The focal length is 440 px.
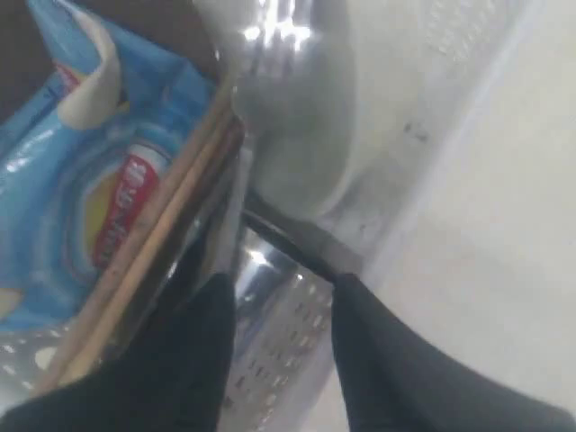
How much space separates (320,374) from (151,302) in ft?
0.320

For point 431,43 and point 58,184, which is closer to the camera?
point 58,184

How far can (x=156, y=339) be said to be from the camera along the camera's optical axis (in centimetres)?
8.1

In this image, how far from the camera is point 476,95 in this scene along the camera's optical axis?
0.695 feet

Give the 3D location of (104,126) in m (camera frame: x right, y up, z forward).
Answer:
(-0.055, 0.021, 0.135)

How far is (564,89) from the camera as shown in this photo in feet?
0.665

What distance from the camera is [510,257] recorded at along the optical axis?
0.666ft

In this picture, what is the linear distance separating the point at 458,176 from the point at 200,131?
122 millimetres

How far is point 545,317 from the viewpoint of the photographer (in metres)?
0.198

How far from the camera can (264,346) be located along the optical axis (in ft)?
0.584

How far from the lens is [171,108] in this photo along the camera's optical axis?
16.7 centimetres

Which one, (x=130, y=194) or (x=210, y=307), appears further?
(x=130, y=194)

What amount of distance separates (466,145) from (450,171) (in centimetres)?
1.4

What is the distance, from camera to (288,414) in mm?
223

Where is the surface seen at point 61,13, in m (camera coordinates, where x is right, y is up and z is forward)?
(-0.062, 0.050, 0.123)

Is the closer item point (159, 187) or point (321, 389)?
point (159, 187)

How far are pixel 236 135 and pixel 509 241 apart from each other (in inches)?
5.23
